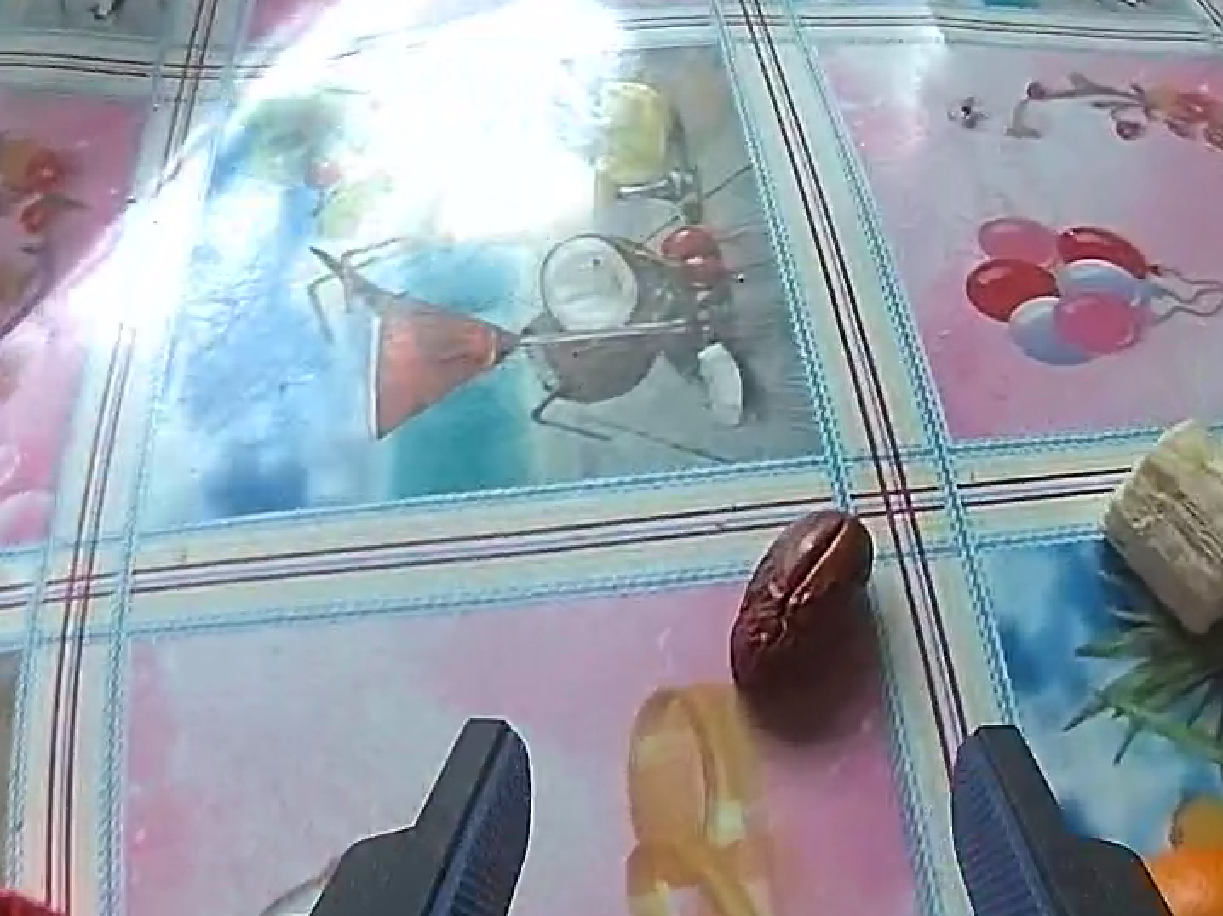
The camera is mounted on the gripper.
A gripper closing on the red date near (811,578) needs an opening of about 1.6 cm.
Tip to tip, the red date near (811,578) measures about 3.2 cm.
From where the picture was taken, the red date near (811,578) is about 16.0 cm away.
